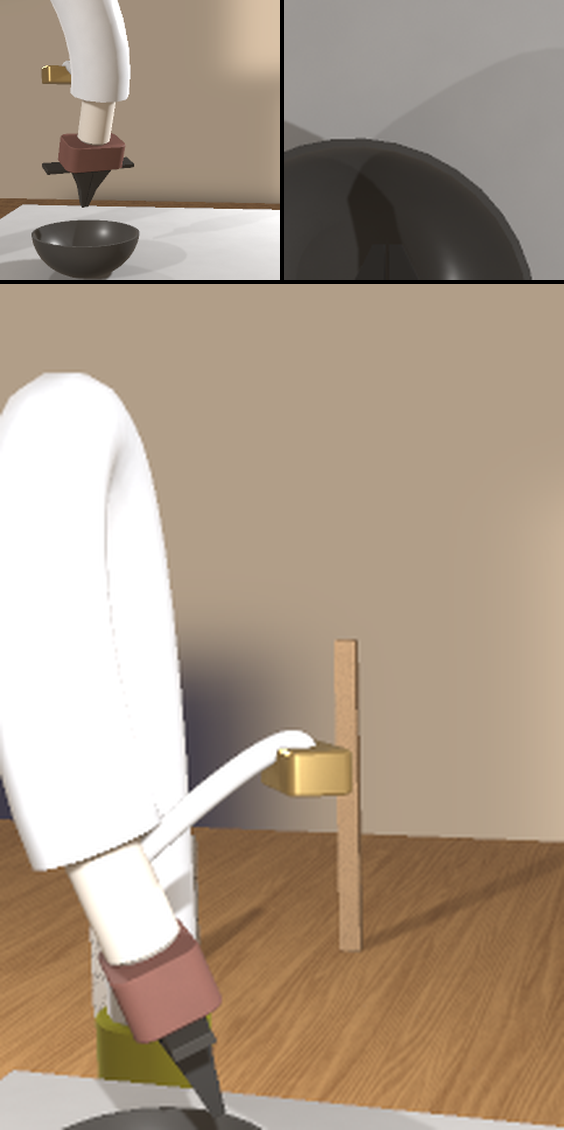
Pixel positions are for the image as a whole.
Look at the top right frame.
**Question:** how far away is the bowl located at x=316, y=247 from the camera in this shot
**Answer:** approximately 24.0 centimetres

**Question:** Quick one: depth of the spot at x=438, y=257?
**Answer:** approximately 24.4 centimetres

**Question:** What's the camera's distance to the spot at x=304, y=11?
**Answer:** approximately 23.2 centimetres

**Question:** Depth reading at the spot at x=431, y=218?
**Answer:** approximately 23.7 centimetres

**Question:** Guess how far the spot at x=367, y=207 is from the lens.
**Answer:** approximately 24.0 centimetres

